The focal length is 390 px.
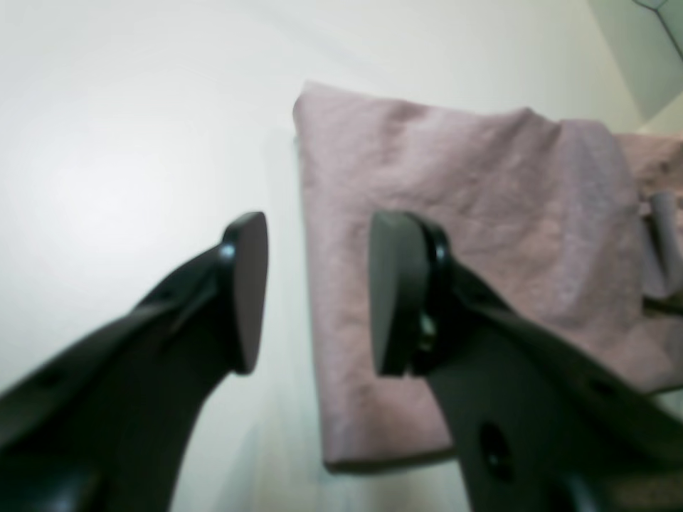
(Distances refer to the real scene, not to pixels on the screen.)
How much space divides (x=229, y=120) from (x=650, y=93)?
0.45 metres

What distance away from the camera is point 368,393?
0.18 meters

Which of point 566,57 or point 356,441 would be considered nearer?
point 356,441

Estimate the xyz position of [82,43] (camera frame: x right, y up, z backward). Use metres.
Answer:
(-0.140, 0.115, -0.202)

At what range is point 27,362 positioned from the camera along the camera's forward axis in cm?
14.8

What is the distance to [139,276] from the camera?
17.6 centimetres

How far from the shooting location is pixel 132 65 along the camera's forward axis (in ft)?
0.69

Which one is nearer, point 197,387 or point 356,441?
point 197,387

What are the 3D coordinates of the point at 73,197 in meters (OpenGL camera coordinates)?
(-0.127, 0.028, -0.177)

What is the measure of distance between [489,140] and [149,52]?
0.689ft

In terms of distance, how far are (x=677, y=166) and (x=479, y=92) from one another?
185 millimetres

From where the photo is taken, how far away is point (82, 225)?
17.5 cm

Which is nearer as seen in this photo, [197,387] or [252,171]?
[197,387]

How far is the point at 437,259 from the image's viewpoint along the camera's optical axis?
0.09 meters

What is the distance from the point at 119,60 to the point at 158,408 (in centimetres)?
21.1

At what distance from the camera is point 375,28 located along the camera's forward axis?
298mm

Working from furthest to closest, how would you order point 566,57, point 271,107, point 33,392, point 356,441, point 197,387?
1. point 566,57
2. point 271,107
3. point 356,441
4. point 197,387
5. point 33,392

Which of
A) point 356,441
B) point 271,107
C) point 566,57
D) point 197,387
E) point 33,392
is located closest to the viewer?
point 33,392

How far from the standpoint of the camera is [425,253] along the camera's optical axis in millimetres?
86

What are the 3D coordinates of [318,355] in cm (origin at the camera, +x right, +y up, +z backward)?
(-1.1, -4.8, -18.7)

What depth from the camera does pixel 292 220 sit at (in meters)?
0.21

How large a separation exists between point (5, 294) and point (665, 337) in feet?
1.20

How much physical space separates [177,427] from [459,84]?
0.32 m
